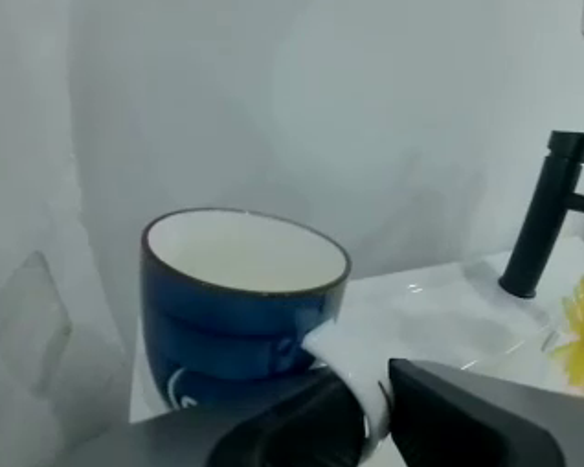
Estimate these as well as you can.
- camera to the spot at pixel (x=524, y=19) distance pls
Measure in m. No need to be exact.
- The camera is 0.20 metres from the spot at pixel (x=524, y=19).
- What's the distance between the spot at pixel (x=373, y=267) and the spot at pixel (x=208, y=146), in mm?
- 201 millimetres or so.
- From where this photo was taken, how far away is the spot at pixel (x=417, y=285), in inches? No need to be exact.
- I'd estimate 9 inches.
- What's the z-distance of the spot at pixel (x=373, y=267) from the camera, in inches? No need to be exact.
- 11 inches or so.
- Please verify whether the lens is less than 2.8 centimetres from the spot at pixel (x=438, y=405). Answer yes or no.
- No.
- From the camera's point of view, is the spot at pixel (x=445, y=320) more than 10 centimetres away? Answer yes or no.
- Yes.
